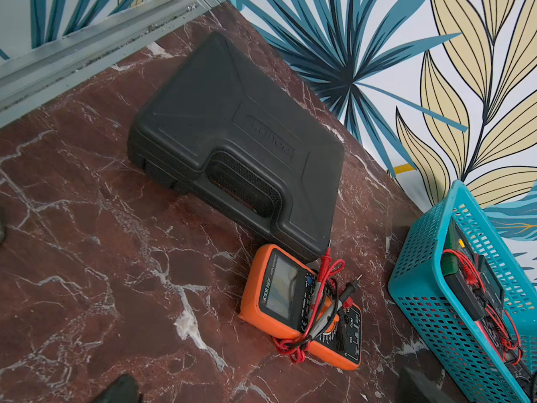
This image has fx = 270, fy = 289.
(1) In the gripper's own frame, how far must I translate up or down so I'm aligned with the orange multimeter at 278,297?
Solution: Shift 92 mm down.
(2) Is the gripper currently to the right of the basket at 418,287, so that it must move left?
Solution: no
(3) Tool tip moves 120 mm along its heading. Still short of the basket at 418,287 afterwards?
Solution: yes
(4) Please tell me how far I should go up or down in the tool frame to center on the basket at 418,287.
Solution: The gripper should go 153 mm down.
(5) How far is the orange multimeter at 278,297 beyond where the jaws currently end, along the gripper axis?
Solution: Something like 153 mm.
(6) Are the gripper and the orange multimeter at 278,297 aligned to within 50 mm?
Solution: no
